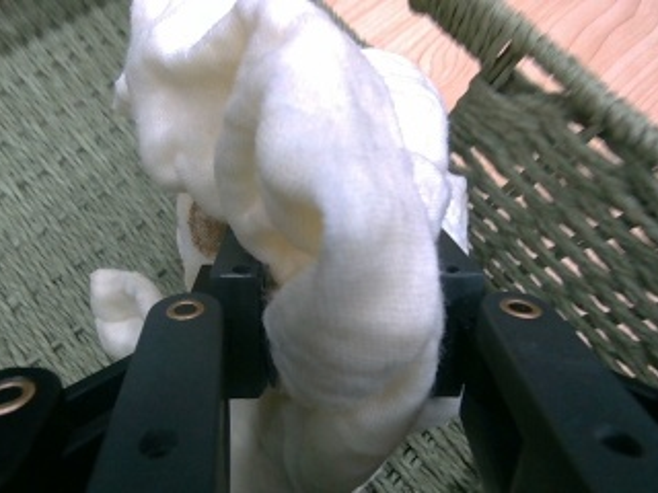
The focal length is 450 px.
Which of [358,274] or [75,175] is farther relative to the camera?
[75,175]

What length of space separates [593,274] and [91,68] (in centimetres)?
24.5

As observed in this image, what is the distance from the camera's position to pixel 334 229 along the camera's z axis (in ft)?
0.22

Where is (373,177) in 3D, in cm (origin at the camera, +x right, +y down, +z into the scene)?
(0.7, -1.0, 6.9)

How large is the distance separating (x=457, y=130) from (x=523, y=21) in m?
0.04

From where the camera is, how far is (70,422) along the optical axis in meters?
0.06

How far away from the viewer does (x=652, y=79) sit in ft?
0.97

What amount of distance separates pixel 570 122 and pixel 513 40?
1.06 inches

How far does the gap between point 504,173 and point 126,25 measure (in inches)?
8.35

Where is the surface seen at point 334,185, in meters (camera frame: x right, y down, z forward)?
(0.001, -0.009, 0.067)

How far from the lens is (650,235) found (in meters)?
0.13

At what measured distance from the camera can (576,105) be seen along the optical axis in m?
0.12

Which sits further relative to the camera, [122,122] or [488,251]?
[122,122]

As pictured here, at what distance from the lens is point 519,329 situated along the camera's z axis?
0.237 ft

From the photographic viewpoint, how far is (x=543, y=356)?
0.218 feet

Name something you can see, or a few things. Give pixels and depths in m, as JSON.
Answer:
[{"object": "white cloth", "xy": [321, 173], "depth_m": 0.067}]

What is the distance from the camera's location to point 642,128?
0.375ft

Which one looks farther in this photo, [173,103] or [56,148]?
[56,148]
